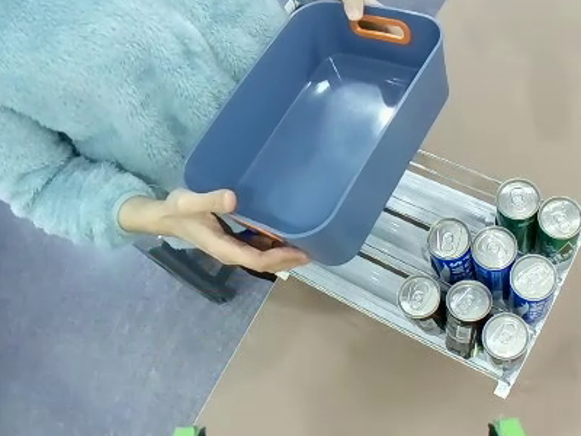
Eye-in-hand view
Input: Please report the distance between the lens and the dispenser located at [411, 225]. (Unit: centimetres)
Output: 73.5
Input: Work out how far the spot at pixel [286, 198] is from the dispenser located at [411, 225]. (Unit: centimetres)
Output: 22.5
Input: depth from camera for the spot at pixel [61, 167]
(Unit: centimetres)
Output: 62.1
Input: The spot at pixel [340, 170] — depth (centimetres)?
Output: 58.8
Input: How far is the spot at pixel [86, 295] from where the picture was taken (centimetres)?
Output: 213.9
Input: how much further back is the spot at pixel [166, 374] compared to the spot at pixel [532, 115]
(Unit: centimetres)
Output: 110.6
